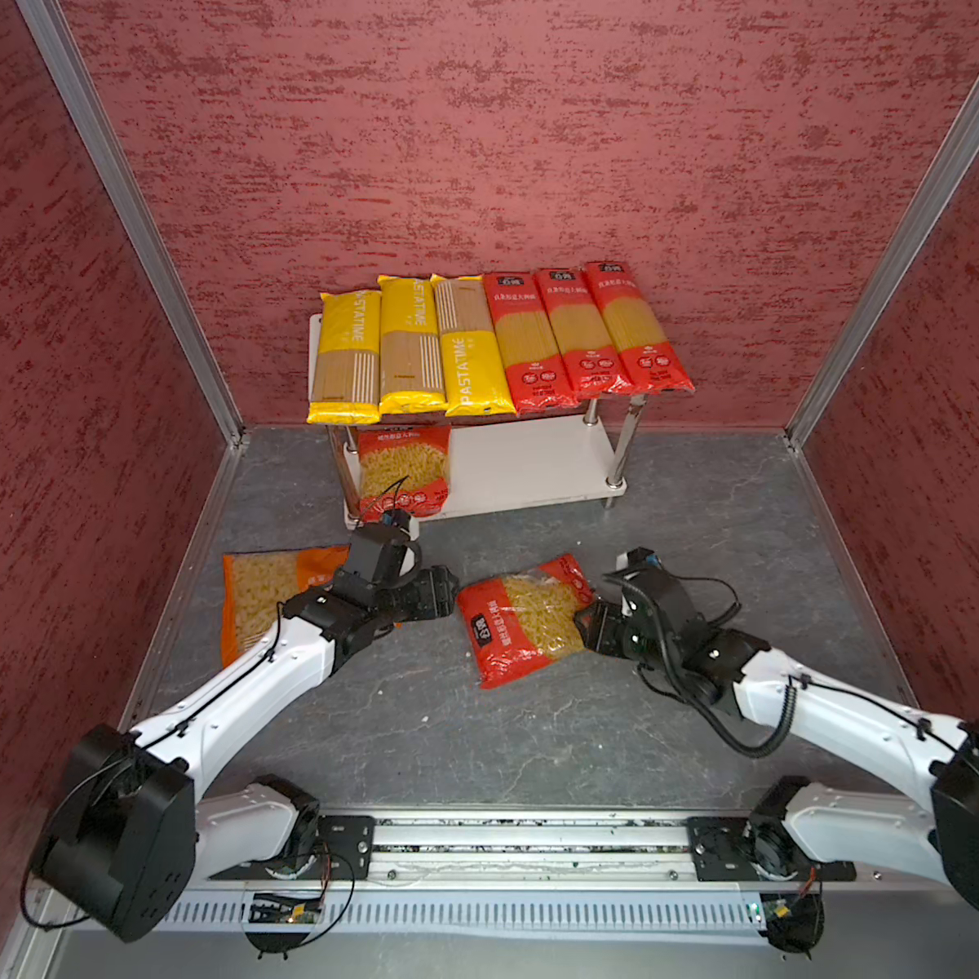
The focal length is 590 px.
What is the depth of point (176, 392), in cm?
105.7
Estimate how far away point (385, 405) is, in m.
0.756
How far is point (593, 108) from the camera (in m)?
0.793
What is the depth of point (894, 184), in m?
0.882
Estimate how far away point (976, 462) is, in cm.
81.7
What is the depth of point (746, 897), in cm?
72.5
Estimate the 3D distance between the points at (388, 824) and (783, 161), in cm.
107.8
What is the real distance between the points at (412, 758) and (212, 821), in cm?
34.6
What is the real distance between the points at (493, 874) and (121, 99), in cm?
113.2
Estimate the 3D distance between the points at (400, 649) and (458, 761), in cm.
19.1
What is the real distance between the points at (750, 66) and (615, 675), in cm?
85.5
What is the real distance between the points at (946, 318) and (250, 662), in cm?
103.5
